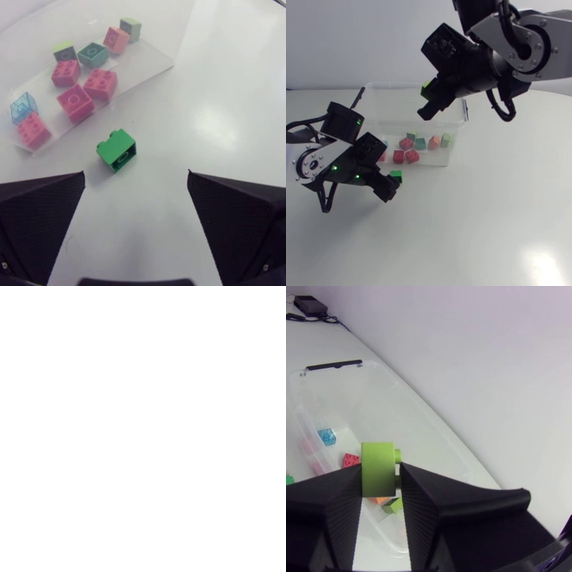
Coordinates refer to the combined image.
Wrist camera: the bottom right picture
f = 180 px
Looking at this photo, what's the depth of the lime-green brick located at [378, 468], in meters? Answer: About 0.094 meters.
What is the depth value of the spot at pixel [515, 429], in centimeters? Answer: About 54.9 centimeters.
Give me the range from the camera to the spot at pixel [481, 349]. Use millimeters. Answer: About 507 millimeters.
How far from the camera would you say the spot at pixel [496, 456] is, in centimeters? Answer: About 61.6 centimeters.
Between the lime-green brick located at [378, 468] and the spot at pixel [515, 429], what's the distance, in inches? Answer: About 21.8 inches.
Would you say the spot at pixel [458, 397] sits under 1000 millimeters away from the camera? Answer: Yes.
